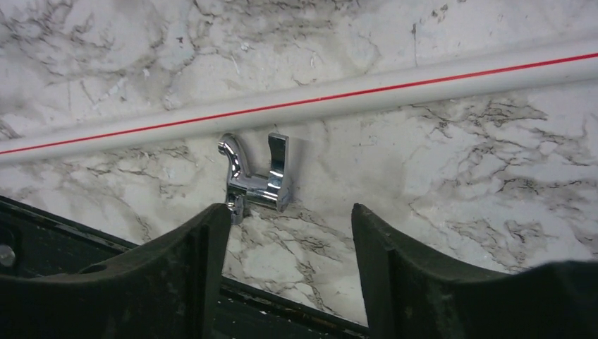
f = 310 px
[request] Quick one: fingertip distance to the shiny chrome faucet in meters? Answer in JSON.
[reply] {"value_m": 0.103}
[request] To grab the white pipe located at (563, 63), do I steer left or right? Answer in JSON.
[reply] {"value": "right"}
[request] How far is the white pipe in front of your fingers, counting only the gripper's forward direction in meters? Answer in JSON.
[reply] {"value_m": 0.092}
